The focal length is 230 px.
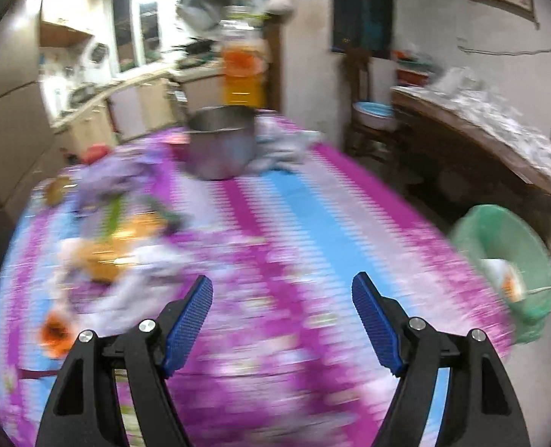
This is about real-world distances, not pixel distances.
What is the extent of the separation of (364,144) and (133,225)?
1915 mm

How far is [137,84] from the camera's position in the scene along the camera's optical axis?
6.502 ft

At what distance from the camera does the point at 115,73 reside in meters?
2.06

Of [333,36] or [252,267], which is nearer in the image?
[252,267]

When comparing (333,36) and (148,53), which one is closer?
(333,36)

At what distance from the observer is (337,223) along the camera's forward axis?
0.28 metres

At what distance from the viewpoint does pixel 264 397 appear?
0.15 metres

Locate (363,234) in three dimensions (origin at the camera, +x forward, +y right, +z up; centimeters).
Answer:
(27.0, 10.8, -1.4)

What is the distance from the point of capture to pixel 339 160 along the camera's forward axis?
1.314 ft

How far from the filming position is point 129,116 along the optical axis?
7.152ft

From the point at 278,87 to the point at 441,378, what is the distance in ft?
4.81

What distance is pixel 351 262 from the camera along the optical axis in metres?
0.24

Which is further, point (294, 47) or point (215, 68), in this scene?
point (215, 68)

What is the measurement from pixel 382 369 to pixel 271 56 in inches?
57.99

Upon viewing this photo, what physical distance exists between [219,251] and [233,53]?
38.3 centimetres

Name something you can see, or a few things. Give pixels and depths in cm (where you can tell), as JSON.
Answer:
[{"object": "metal pot", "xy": [220, 145], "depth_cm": 31.9}, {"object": "bin", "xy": [508, 236]}, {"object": "table", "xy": [311, 221], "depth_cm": 28.9}, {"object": "pale rag", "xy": [284, 149], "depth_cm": 35.7}]

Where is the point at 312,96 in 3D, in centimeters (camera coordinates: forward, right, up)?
(136.6, 24.3, 84.4)

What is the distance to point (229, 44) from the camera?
0.35 meters
